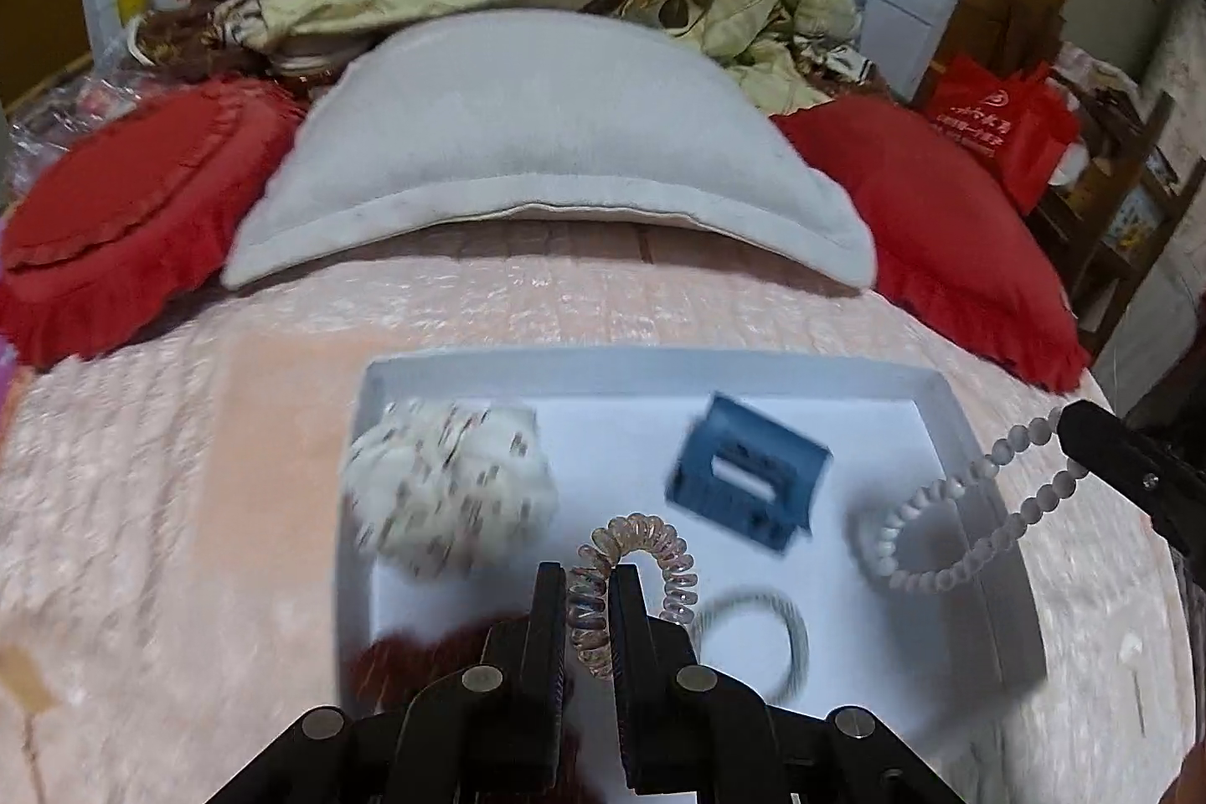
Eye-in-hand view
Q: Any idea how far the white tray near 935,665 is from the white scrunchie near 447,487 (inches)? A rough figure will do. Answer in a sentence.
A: Measured point to point, the white tray near 935,665 and the white scrunchie near 447,487 are 10 in apart.
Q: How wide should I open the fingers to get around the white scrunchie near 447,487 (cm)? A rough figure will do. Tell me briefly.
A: Width-wise, the white scrunchie near 447,487 comes in at 8 cm.
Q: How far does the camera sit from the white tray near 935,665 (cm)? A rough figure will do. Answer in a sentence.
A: The z-distance from the camera to the white tray near 935,665 is 21 cm.
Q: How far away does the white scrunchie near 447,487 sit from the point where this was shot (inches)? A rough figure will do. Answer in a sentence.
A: The camera is separated from the white scrunchie near 447,487 by 7 in.
